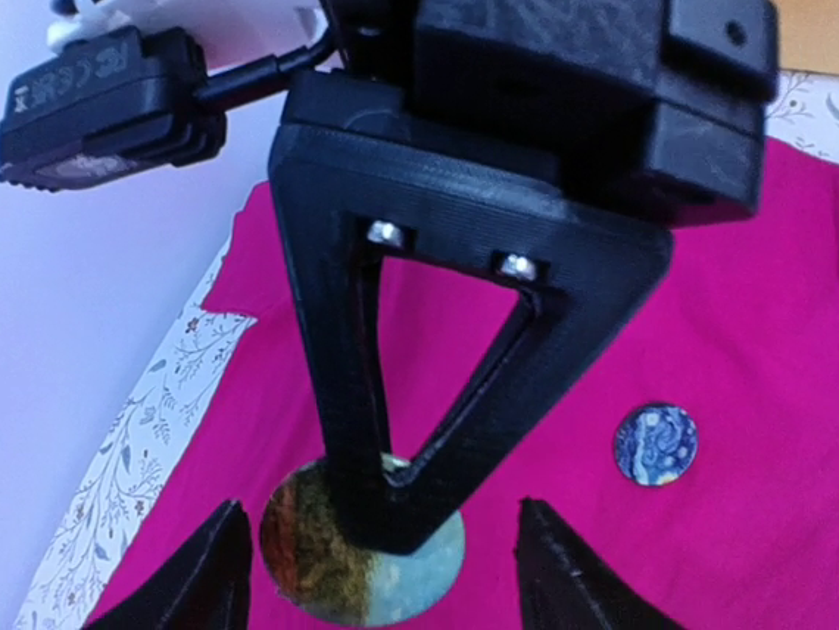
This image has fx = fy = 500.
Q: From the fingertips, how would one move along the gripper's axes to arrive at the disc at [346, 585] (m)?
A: 0.008 m left / 0.014 m down / 0.007 m back
